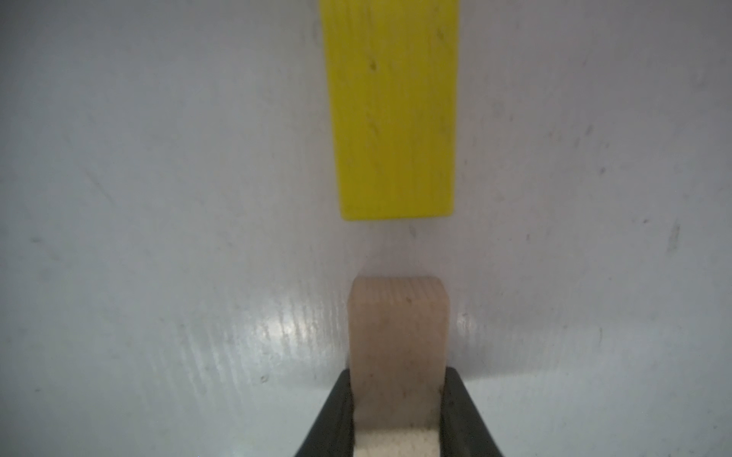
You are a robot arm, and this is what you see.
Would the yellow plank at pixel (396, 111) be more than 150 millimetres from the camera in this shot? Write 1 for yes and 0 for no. 0
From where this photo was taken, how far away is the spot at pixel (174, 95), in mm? About 66 millimetres from the camera.
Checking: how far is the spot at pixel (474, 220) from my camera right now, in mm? The depth is 79 millimetres.
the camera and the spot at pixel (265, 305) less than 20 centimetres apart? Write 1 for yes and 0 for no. 1
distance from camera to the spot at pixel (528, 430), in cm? Somewhere near 10.5 centimetres.
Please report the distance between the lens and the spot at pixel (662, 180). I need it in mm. Estimated at 78 millimetres.
